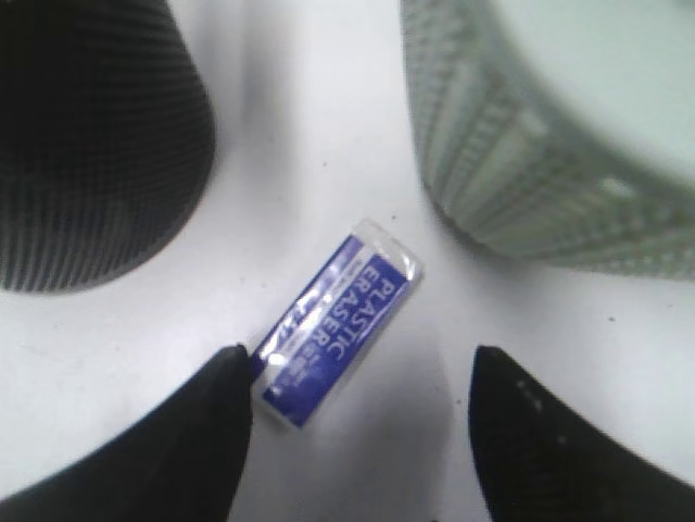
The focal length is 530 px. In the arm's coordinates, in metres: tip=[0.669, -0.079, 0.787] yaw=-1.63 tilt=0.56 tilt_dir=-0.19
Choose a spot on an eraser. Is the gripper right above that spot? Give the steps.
Eraser: pixel (339, 320)
Spot straight below the gripper: (352, 377)
Gap right in the image ≈ -0.004 m
Gap up in the image ≈ 0.014 m
Image right, in the arm's axes = (cos(yaw), sin(yaw)) = (cos(-1.63), sin(-1.63)) = (-0.059, -0.998)
Image up, in the arm's axes = (-sin(yaw), cos(yaw)) = (0.998, -0.059)
Move = gap right · image right + gap up · image up = -0.004 · (-0.059, -0.998) + 0.014 · (0.998, -0.059) = (0.014, 0.003) m
Target = tip + move = (0.669, -0.079) + (0.014, 0.003) = (0.683, -0.076) m
Distance to move = √(0.014² + 0.003²) = 0.014 m
Lined up (within 0.02 m)? 0.014 < 0.02, so yes
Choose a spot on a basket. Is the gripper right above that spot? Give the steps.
Basket: pixel (521, 163)
Spot straight below the gripper: (352, 377)
Gap right in the image ≈ 0.013 m
Gap up in the image ≈ 0.030 m
Image right, in the arm's axes = (cos(yaw), sin(yaw)) = (cos(-1.63), sin(-1.63)) = (-0.059, -0.998)
Image up, in the arm's axes = (-sin(yaw), cos(yaw)) = (0.998, -0.059)
Move = gap right · image right + gap up · image up = 0.013 · (-0.059, -0.998) + 0.030 · (0.998, -0.059) = (0.029, -0.015) m
Target = tip + move = (0.669, -0.079) + (0.029, -0.015) = (0.698, -0.094) m
Distance to move = √(0.029² + (-0.015)²) = 0.033 m
Lined up (within 0.02 m)? 0.033 ≥ 0.02, so no
